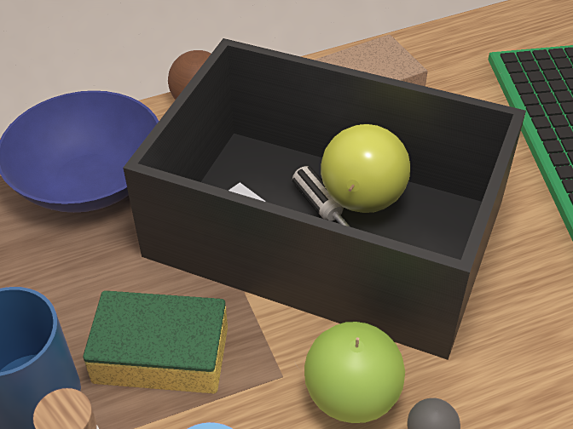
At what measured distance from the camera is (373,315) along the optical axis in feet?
2.362

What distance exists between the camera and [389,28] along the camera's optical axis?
227.7 centimetres

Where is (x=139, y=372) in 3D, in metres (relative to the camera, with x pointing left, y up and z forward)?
(0.121, -0.130, 0.684)

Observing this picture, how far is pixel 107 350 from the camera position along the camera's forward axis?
2.237 ft

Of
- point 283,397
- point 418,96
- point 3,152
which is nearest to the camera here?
point 283,397

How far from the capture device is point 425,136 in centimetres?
81.3

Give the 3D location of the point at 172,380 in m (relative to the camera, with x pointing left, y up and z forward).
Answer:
(0.094, -0.137, 0.688)

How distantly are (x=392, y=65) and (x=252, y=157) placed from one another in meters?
0.198

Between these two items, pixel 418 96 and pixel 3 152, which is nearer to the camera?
pixel 418 96

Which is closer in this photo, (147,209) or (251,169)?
(147,209)

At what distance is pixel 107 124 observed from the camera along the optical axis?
0.900m

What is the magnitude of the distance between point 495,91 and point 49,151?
19.79 inches

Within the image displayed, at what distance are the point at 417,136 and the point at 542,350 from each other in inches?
9.08

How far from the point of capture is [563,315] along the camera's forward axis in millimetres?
754

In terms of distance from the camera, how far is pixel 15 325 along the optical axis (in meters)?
0.688

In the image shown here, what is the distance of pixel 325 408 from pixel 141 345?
15.8 centimetres

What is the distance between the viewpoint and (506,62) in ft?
3.200
